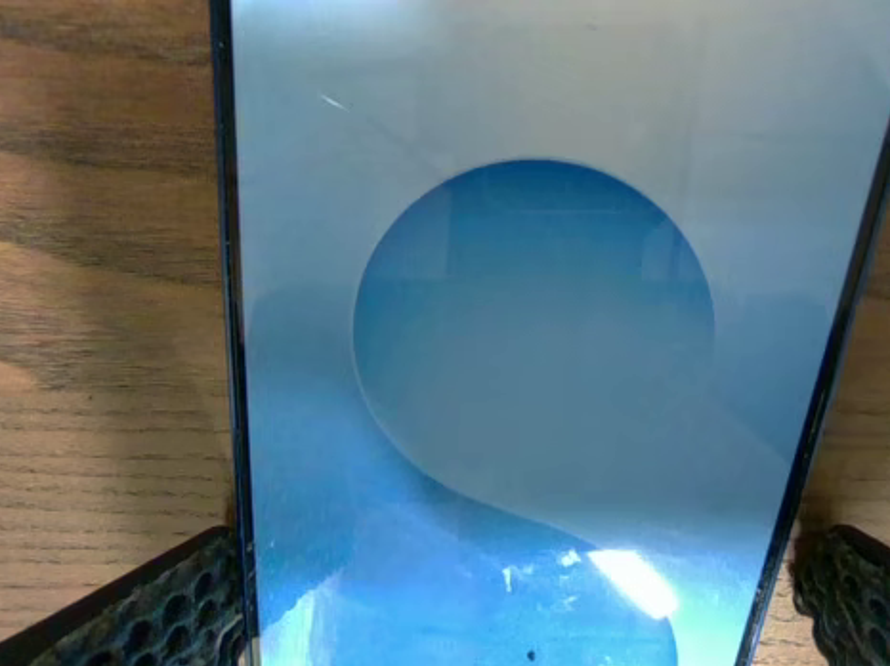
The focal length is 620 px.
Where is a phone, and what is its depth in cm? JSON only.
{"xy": [554, 187], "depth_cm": 7.1}
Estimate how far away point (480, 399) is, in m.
0.08
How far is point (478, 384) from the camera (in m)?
0.08
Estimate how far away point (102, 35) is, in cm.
7.1
